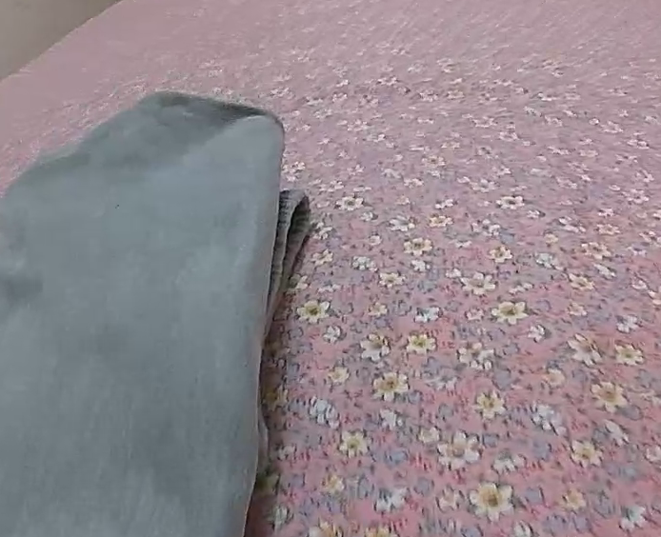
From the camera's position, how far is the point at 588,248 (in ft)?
0.663

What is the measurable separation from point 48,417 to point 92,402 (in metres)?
0.016

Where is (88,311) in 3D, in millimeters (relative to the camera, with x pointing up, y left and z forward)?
(-12, 85, 195)

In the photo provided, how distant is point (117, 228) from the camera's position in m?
0.233

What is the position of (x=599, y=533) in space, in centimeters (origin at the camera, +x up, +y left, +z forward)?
(-6.1, -7.0, 12.5)

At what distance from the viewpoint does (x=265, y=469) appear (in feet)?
0.517

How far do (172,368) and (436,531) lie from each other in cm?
8.7

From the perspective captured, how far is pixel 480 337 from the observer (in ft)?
0.587

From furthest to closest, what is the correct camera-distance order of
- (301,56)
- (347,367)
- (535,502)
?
(301,56), (347,367), (535,502)

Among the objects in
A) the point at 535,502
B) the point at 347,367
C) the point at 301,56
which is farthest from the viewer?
the point at 301,56

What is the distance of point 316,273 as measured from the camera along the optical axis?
8.49 inches

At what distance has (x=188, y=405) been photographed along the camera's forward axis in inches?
6.04

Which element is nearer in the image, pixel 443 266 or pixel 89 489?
pixel 89 489

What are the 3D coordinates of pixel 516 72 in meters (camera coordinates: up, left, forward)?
(0.123, -0.110, 0.328)

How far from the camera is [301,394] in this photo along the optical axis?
17.5cm

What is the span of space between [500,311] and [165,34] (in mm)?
507

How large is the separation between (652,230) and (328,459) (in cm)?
15.4

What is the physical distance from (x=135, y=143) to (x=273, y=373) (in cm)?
16.2

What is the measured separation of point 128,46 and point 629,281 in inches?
21.42

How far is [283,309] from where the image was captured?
204 millimetres

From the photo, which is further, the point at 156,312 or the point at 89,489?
the point at 156,312

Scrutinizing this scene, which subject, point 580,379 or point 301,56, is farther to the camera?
point 301,56

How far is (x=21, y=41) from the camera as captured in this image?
162.8 cm
